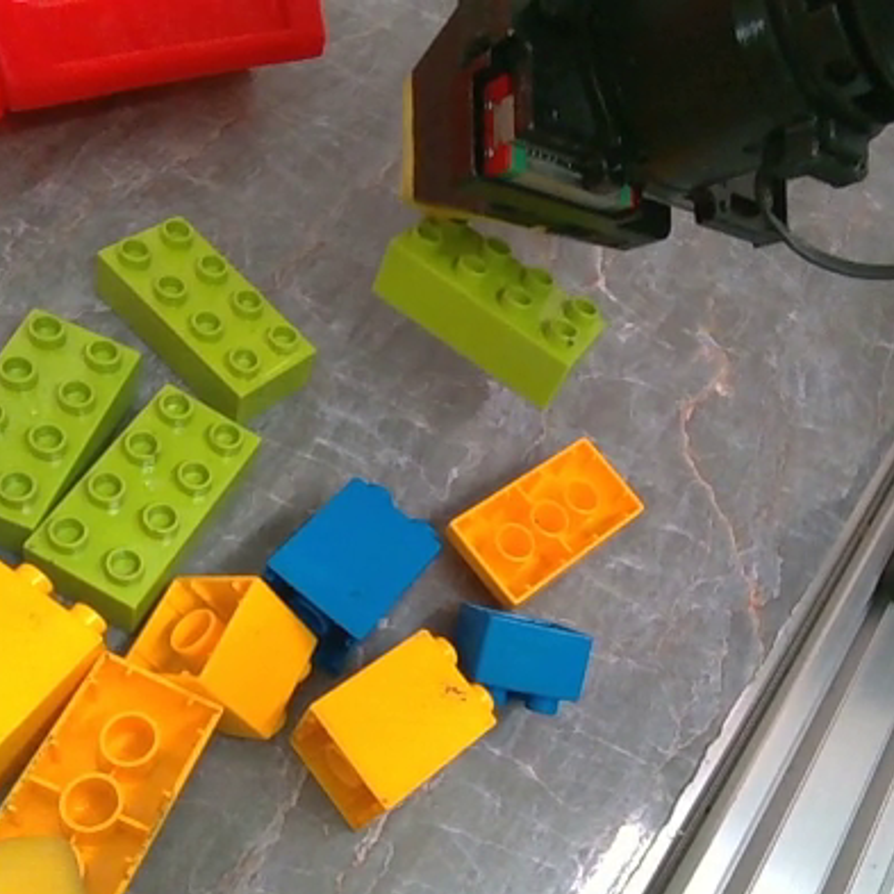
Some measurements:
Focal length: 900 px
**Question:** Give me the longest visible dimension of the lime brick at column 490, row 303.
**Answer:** 62 millimetres

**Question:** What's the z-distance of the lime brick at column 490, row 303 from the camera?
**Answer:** 256 millimetres

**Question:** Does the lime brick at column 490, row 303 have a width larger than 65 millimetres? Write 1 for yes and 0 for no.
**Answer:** 0

